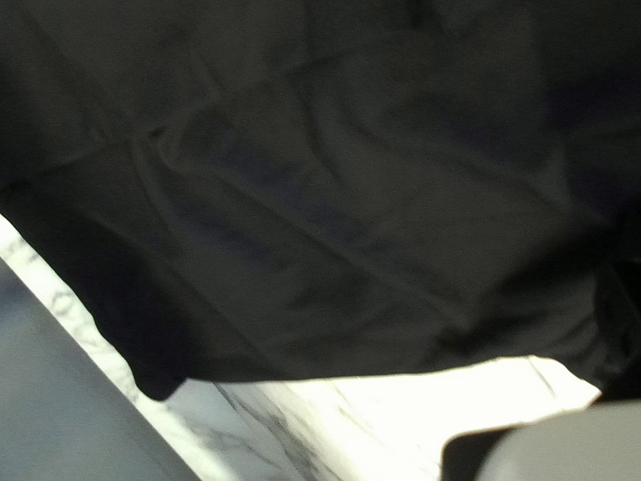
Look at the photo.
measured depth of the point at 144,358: 541 mm
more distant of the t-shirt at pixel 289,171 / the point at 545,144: the t-shirt at pixel 289,171
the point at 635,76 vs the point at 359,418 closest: the point at 635,76
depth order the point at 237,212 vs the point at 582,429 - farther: the point at 237,212
